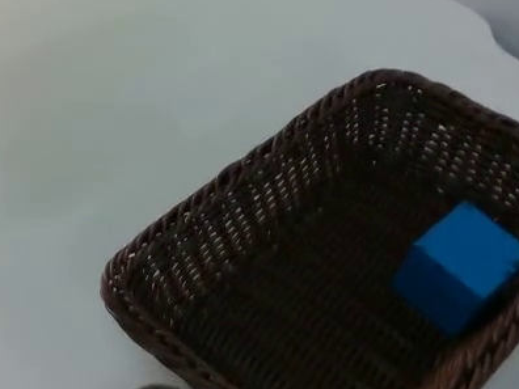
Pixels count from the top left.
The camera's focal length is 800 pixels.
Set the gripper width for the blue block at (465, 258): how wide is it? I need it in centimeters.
About 6.8 cm

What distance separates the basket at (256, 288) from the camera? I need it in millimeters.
About 513 mm

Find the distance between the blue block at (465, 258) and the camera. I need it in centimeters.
About 46.1 cm

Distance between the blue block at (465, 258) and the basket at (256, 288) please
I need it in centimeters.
About 12.6 cm

